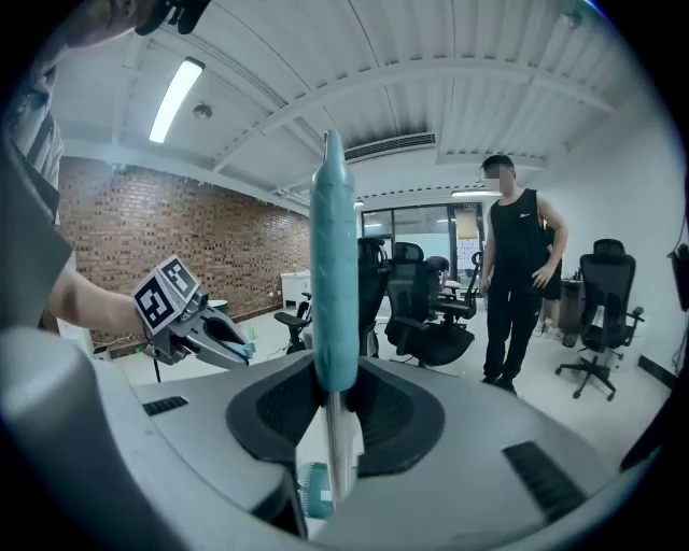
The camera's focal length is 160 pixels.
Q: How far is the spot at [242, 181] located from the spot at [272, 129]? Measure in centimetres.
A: Just about 153.8 centimetres.
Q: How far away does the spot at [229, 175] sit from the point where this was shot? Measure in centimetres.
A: Estimated at 234.3 centimetres.
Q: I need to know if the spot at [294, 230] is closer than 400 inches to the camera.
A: yes
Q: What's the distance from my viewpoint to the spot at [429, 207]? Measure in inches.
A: Roughly 156.8 inches.
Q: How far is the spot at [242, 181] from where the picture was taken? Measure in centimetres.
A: It's roughly 259.9 centimetres from the lens.
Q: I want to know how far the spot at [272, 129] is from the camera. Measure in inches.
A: Depth: 58.2 inches.
